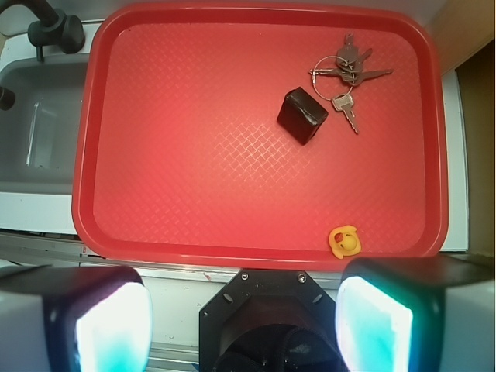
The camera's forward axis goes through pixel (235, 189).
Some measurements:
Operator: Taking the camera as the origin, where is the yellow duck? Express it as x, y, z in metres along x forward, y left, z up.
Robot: (0.287, -0.124, -0.059)
